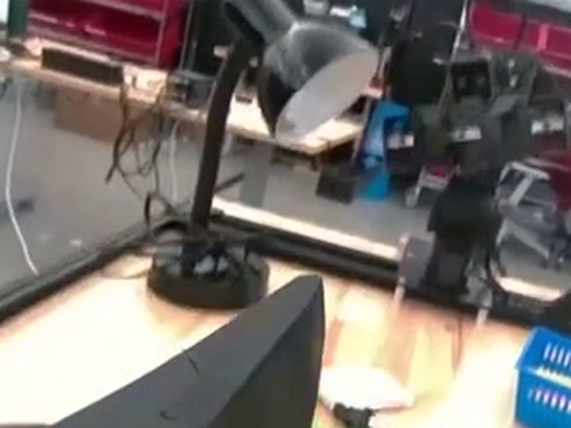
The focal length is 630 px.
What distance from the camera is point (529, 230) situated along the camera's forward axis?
3809 millimetres

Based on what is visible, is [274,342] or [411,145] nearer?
[274,342]

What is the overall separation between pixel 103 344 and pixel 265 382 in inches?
20.55

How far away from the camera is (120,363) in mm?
543

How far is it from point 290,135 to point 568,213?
3.63 metres

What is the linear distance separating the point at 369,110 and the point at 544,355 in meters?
3.83

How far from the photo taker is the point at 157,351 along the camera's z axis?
571 millimetres

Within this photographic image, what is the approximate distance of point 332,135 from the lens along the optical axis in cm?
219.4

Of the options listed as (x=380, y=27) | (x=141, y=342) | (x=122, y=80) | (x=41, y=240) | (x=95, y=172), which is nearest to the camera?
(x=141, y=342)

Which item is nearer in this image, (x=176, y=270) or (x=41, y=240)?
(x=176, y=270)

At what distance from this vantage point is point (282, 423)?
0.270 feet

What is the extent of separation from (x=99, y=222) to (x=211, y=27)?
2308 mm

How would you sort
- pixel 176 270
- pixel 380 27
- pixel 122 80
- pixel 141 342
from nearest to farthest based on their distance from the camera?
pixel 141 342
pixel 176 270
pixel 122 80
pixel 380 27

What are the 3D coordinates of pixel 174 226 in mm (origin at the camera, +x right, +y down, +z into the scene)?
(-138, 16, 845)

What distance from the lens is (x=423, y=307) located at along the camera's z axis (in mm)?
760

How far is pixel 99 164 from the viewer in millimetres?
4061

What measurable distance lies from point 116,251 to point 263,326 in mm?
676

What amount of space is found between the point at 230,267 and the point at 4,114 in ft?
7.96

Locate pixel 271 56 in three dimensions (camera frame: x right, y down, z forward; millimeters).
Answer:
(-12, -150, 605)

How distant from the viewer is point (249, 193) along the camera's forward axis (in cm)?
245.4

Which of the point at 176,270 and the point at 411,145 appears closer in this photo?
the point at 411,145

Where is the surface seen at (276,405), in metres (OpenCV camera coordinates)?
(-0.001, 0.024, 0.079)

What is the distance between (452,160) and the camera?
1.949ft
